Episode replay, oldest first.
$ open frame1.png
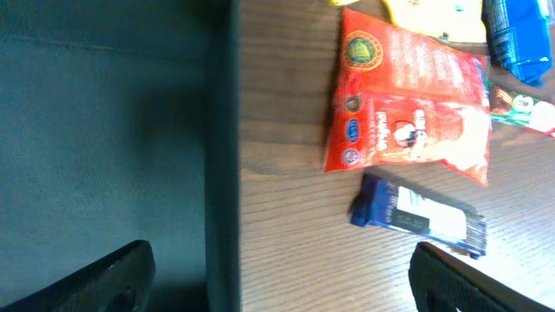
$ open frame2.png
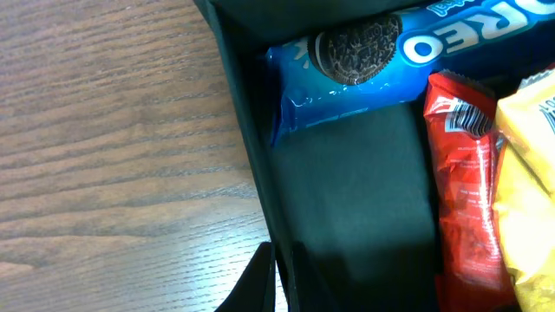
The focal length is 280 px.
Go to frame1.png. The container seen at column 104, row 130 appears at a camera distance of 14.5 cm.
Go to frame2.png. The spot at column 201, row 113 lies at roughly 17.1 cm from the camera.
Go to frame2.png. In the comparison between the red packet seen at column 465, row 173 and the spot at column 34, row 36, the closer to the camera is the red packet seen at column 465, row 173.
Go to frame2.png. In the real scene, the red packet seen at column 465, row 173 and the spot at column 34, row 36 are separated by 25.4 cm, point to point.
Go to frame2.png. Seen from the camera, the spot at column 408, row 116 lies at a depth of 16.2 cm.
